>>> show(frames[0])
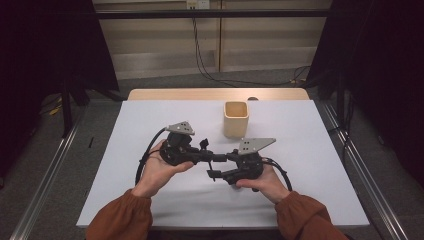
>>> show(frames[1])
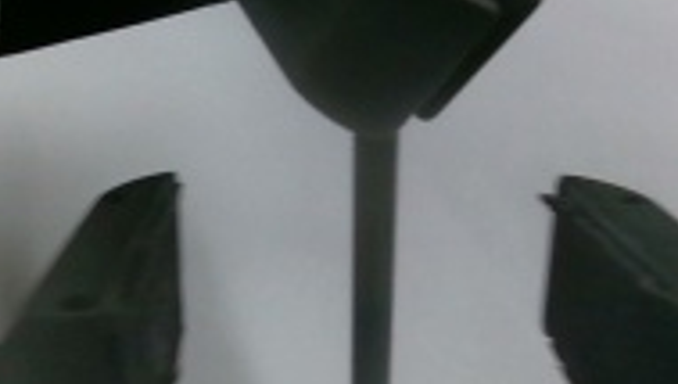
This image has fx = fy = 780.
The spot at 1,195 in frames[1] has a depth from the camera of 33.3 cm.
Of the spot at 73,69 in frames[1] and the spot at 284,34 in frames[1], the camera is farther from the spot at 73,69 in frames[1].
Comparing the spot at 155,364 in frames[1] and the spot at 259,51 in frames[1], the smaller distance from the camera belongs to the spot at 155,364 in frames[1].
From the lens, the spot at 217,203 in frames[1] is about 30.7 cm away.
